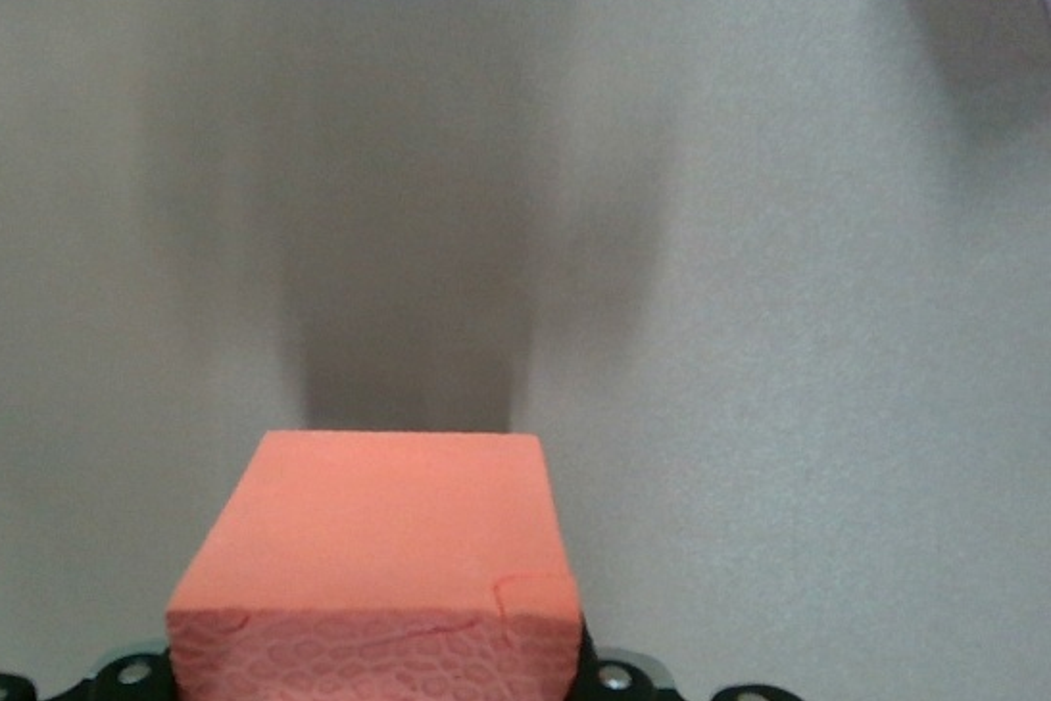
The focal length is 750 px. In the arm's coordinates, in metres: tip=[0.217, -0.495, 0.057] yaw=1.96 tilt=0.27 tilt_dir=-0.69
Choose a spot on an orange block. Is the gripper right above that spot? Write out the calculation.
Orange block: pixel (373, 613)
Going straight down, the gripper lands at: (458, 508)
Offset right in the picture: about 0.013 m (measured in the arm's xy plane; from this camera angle, the point appears left of the landing spot)
Offset up in the picture: about 0.035 m (measured in the arm's xy plane; from this camera angle, the point appears below the landing spot)
Picture right, in the arm's axes = (cos(yaw), sin(yaw)) = (cos(1.96), sin(1.96)) = (-0.379, 0.925)
Picture up, in the arm's axes = (-sin(yaw), cos(yaw)) = (-0.925, -0.379)
Move = offset right * picture right + offset up * picture up = 0.013 * (-0.379, 0.925) + 0.035 * (-0.925, -0.379) = (-0.037, -0.001) m
Goal = tip + move = (0.217, -0.495) + (-0.037, -0.001) = (0.180, -0.496) m
Distance to move = sqrt((-0.037)^2 + (-0.001)^2) = 0.037 m
Lined up (within 0.02 m)? 0.037 >= 0.02, so no
